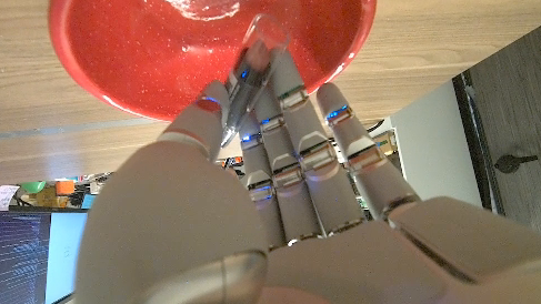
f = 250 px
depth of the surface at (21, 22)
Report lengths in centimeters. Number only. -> 15.2
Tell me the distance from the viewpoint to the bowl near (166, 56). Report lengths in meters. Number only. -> 0.190
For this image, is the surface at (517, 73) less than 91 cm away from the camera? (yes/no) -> no
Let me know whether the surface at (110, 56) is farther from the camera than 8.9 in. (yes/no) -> no
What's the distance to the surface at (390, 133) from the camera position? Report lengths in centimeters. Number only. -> 165.2
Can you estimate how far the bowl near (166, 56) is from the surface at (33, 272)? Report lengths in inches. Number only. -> 41.0
